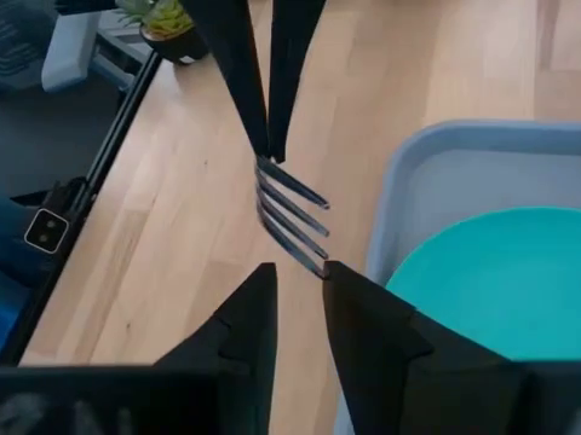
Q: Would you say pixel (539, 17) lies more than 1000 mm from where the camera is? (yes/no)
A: no
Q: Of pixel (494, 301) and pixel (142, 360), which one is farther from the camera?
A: Measured from the camera, the farther of pixel (142, 360) and pixel (494, 301) is pixel (142, 360).
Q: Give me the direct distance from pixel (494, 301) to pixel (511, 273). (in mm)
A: Measured in 3D, the distance from pixel (494, 301) to pixel (511, 273) is 26 mm.
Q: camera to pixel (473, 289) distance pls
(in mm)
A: Measured from the camera, pixel (473, 289) is 315 mm away.
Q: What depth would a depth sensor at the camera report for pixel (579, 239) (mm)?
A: Relative to the camera, pixel (579, 239) sits at a depth of 309 mm.
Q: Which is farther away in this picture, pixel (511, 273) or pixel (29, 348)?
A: Between pixel (511, 273) and pixel (29, 348), the object deeper in the scene is pixel (29, 348).
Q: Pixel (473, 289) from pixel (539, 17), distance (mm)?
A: Measured point to point, pixel (473, 289) and pixel (539, 17) are 307 mm apart.
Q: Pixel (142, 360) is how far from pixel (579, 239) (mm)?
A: Measured point to point, pixel (579, 239) and pixel (142, 360) are 388 mm apart.
